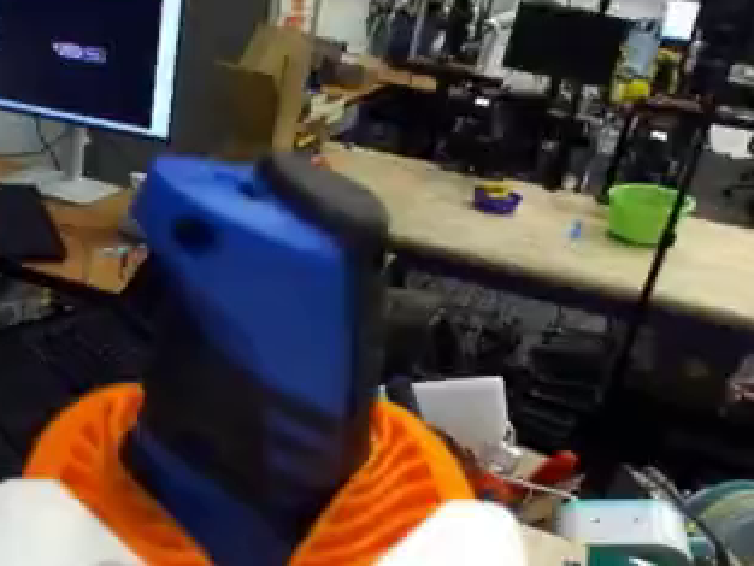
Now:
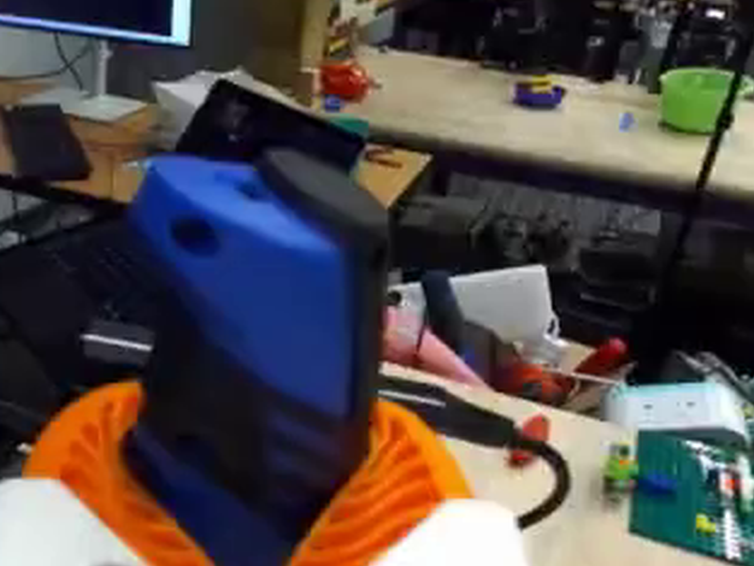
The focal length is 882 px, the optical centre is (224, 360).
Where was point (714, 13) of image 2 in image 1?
[658, 134]
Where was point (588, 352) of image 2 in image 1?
[541, 460]
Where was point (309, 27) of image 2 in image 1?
[281, 123]
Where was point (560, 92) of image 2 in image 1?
[515, 199]
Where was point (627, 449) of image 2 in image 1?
[579, 565]
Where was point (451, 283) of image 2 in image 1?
[413, 387]
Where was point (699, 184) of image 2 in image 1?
[644, 294]
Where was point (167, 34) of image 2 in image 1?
[146, 126]
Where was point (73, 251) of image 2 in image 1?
[49, 341]
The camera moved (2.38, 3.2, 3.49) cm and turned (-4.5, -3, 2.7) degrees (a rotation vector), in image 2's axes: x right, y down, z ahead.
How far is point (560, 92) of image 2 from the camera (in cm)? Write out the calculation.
Match in image 1: (515, 199)
Lens distortion: small
Without the rotation = (515, 199) rotated by (4.5, 3, -2.7) degrees = (563, 107)
Disparity in y = 107 - 92 = 15 px
Pixels from centre = 107 - 360 = -253 px
Depth = (focal length * move down - pixels from centre * move ahead) / disparity = (882 * 3.2 - (-253) * 3.49) / 15 = (2822.4 - (-882.97)) / 15 = 3705.37 / 15 = 247.0 cm
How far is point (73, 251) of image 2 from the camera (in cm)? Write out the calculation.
Match in image 1: (49, 341)
Lens distortion: small
Without the rotation = (49, 341) rotated by (4.5, 3, -2.7) degrees = (94, 279)
Disparity in y = 279 - 251 = 28 px
Pixels from centre = 279 - 360 = -81 px
Depth = (focal length * move down - pixels from centre * move ahead) / disparity = (882 * 3.2 - (-81) * 3.49) / 28 = (2822.4 - (-282.69)) / 28 = 3105.09 / 28 = 110.9 cm
